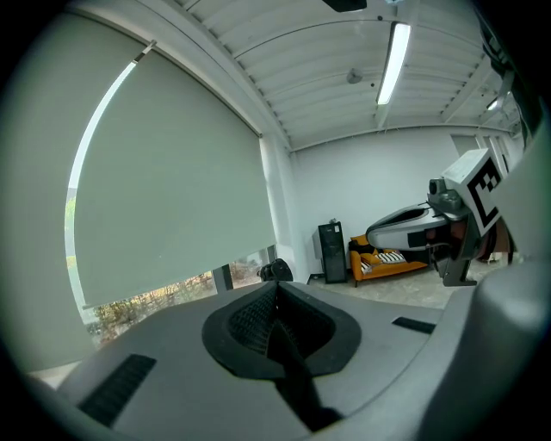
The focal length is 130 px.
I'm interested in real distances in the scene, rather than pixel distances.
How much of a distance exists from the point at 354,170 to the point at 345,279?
7.537ft

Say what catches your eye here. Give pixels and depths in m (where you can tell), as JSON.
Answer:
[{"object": "grey roller blind", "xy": [164, 181], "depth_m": 0.590}, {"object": "black strap", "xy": [296, 382]}]

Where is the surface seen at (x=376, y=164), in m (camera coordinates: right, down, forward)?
(2.212, -1.176, 2.387)

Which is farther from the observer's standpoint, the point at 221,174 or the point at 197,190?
the point at 221,174

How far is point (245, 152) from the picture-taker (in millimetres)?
1539

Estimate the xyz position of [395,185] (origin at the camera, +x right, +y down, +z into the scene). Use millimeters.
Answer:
(2581, -677, 2235)

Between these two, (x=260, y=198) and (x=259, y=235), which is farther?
(x=260, y=198)

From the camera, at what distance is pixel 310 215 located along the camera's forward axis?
2896 mm

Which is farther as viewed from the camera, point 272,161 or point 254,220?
point 272,161

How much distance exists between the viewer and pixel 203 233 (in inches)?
31.56

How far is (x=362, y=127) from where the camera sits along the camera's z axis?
231.6 centimetres

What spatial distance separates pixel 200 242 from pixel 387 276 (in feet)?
9.474

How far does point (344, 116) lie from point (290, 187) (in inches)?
76.24

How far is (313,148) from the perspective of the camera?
9.502ft

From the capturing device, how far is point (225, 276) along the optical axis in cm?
95.0

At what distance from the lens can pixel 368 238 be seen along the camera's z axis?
0.160 meters

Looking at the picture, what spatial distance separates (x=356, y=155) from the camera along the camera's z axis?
8.341 feet

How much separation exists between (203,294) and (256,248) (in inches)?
27.12
